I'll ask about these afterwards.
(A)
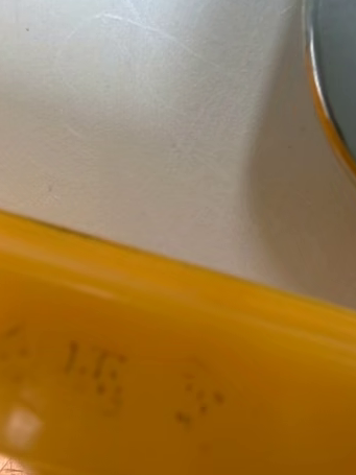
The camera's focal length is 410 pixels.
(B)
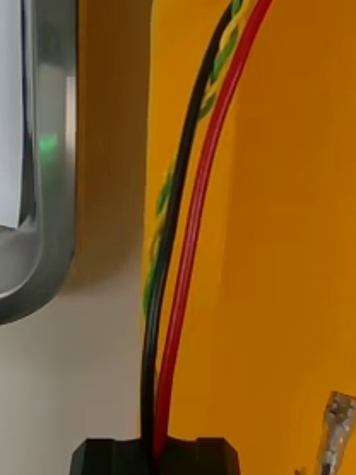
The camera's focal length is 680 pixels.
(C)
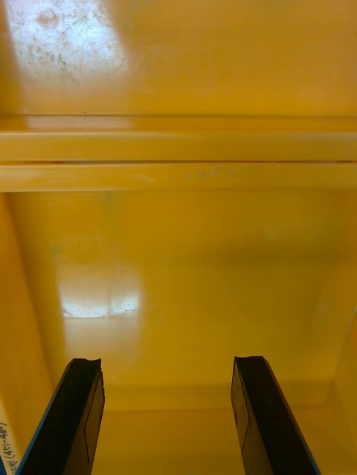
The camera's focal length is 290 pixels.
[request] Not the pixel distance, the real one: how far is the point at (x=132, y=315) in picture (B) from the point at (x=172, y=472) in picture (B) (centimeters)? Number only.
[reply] 13.6
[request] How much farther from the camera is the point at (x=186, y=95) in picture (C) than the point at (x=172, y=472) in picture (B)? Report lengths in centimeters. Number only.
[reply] 9.3
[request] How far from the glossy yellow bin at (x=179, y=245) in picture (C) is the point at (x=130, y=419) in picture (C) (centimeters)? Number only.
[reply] 21.5
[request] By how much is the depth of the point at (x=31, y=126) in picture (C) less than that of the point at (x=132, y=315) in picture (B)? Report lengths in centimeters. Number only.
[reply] 5.7
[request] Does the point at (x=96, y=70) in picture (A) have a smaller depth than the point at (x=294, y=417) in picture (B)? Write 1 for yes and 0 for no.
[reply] 1
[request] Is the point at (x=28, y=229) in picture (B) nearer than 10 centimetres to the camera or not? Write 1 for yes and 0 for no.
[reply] 0
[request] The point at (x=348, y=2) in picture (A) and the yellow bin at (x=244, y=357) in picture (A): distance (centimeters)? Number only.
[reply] 5.9
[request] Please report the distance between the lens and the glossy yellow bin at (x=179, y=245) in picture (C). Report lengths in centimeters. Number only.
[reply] 24.2
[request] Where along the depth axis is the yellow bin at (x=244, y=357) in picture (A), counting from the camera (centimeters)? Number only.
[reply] 2.9
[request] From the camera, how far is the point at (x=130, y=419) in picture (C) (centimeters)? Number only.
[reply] 31.6
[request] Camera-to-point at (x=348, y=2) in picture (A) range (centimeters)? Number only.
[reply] 6.3
